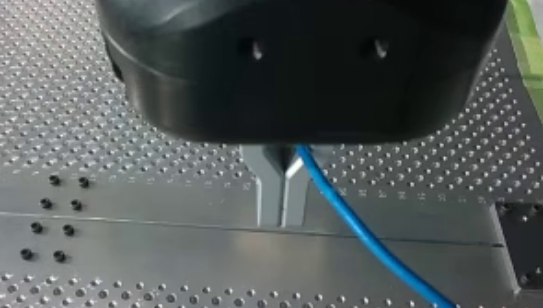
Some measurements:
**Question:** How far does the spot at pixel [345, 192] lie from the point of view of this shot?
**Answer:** 22.7 in

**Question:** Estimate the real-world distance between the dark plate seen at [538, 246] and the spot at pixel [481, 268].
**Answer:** 2.5 in

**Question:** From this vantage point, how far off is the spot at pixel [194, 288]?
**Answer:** 19.2 in

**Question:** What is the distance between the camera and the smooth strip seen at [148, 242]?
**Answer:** 20.4 in

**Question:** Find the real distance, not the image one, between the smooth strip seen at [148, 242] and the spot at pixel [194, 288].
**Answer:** 2.7 in

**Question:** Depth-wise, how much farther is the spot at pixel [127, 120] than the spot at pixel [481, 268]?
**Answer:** 4.3 in

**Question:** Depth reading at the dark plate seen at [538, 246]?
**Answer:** 21.3 in

